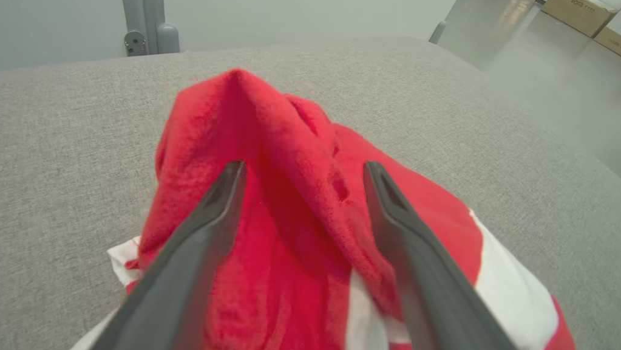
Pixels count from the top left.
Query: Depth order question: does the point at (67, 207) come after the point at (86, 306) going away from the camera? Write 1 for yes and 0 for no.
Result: 1
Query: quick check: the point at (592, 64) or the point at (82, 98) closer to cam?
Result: the point at (82, 98)
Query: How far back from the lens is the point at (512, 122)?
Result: roughly 39.0 cm
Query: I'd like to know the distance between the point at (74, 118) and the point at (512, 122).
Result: roughly 47.5 cm
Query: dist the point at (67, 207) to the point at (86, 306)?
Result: roughly 5.9 cm
